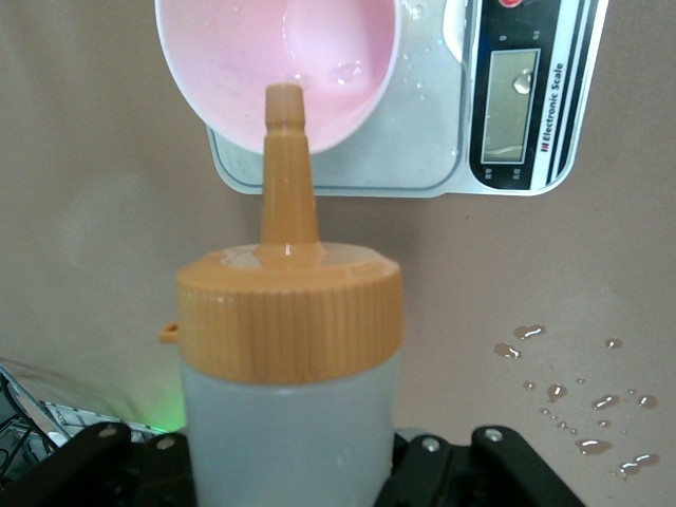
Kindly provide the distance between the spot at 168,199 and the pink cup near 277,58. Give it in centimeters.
18.1 cm.

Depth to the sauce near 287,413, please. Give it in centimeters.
7.5 cm.

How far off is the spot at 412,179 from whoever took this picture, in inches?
8.7 in.

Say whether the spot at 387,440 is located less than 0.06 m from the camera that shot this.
No.

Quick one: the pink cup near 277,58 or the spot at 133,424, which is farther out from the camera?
The spot at 133,424.

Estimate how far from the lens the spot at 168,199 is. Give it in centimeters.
32.0 cm.

